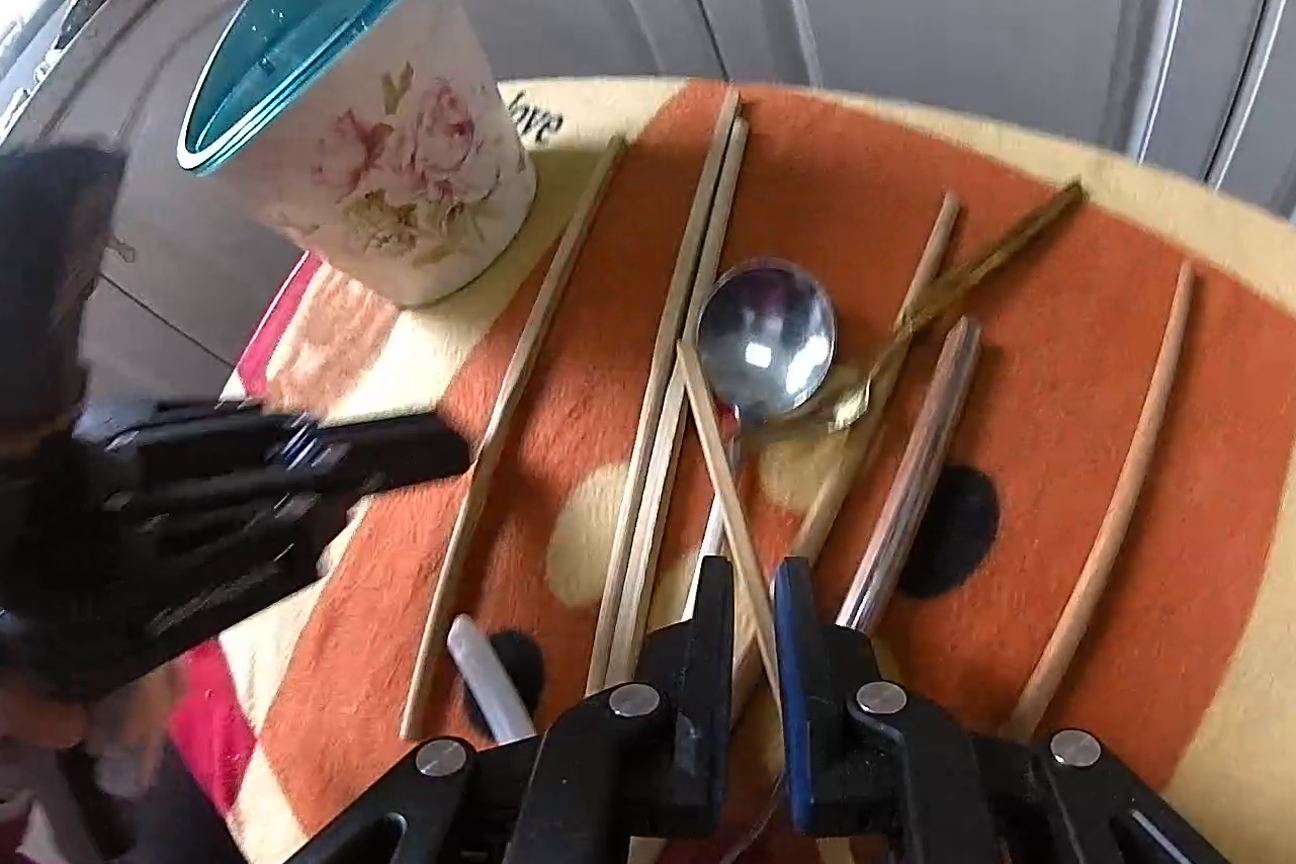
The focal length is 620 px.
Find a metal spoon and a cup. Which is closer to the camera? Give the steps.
Metal spoon: pixel (766, 325), depth ≈ 16.4 cm
Cup: pixel (344, 109), depth ≈ 14.3 cm
Depths: 14.3 < 16.4
Answer: cup
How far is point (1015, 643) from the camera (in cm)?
13.2
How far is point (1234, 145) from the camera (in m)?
0.33
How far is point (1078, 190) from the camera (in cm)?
17.5
